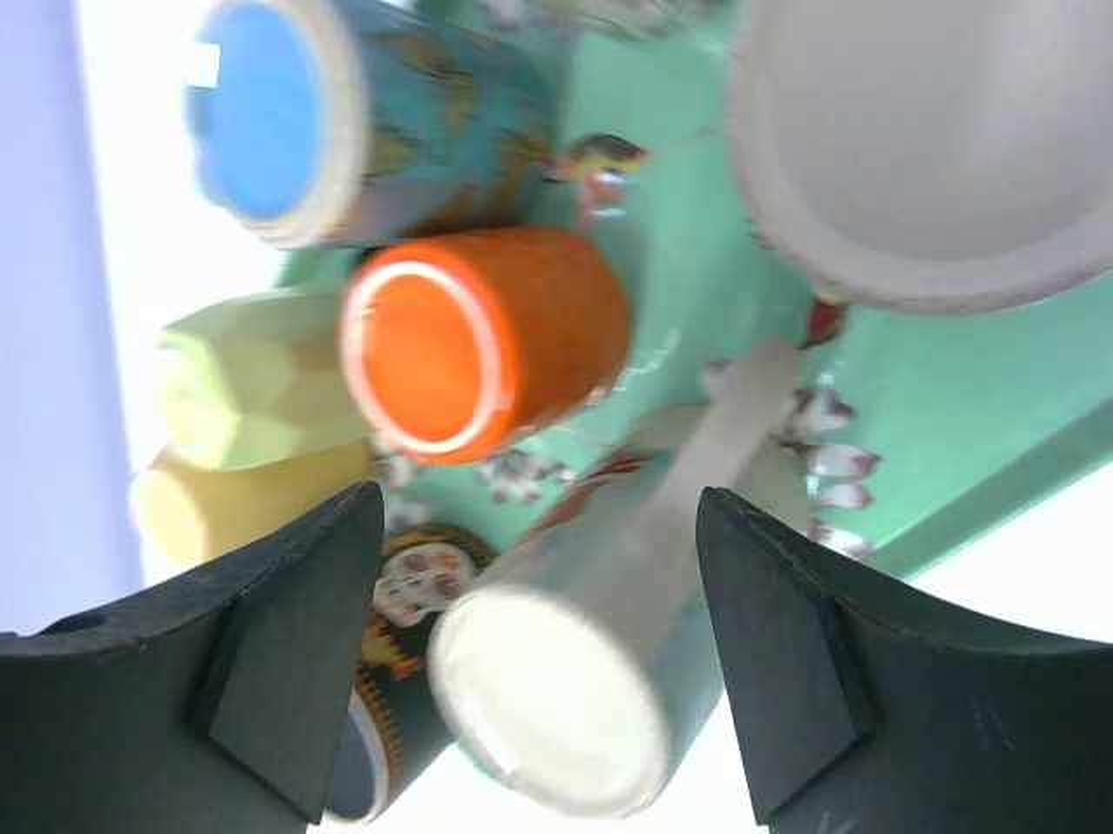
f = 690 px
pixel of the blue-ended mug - x=279, y=105
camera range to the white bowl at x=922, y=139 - 4.3 inches.
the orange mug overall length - 4.5 inches.
